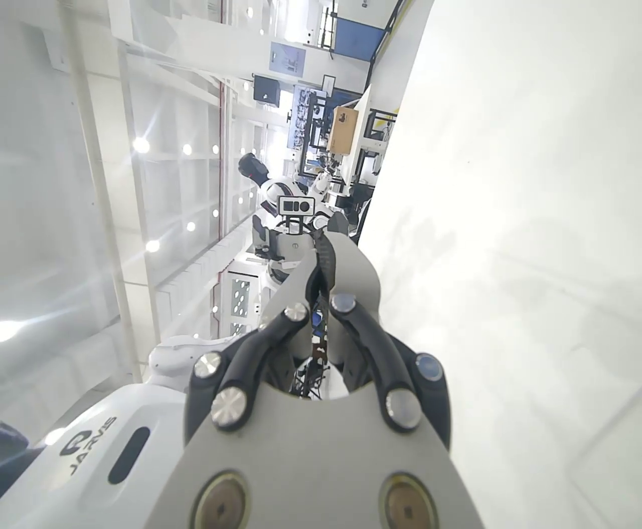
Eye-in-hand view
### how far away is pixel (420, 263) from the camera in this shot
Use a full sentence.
Pixel (420, 263) has a depth from the camera of 32.2 centimetres.

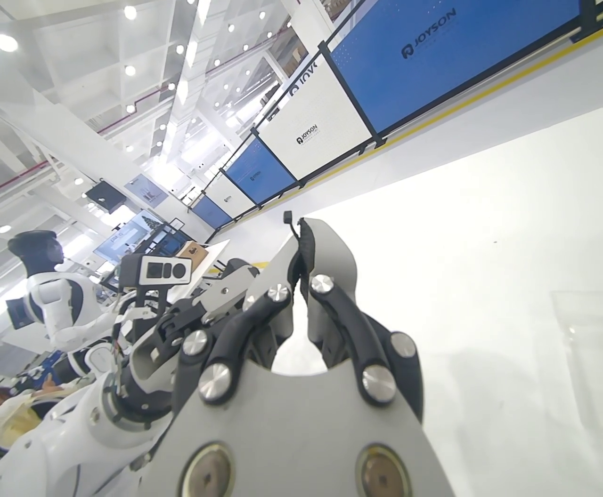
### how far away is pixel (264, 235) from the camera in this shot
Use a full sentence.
Pixel (264, 235) has a depth from the camera of 280.9 centimetres.

